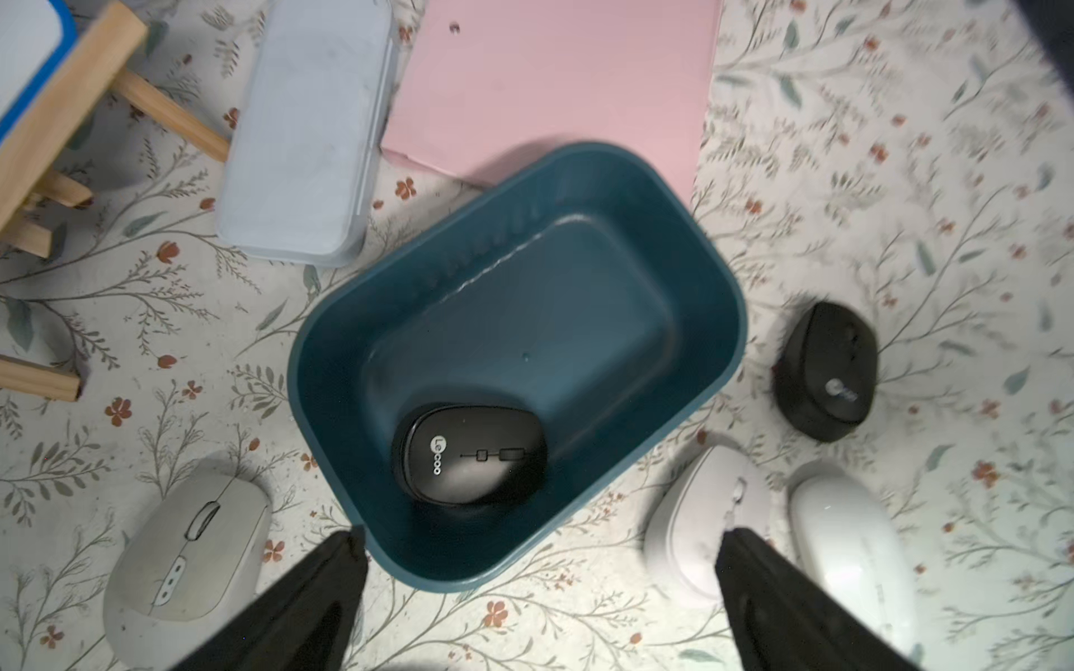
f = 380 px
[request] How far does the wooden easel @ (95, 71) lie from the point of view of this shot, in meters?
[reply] 0.197 m
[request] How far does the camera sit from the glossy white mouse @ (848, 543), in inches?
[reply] 9.2 in
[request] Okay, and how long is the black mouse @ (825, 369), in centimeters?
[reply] 9.1 cm
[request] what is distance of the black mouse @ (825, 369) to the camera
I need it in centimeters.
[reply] 25.2 cm
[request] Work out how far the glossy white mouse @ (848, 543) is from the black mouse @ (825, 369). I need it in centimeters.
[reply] 10.2 cm
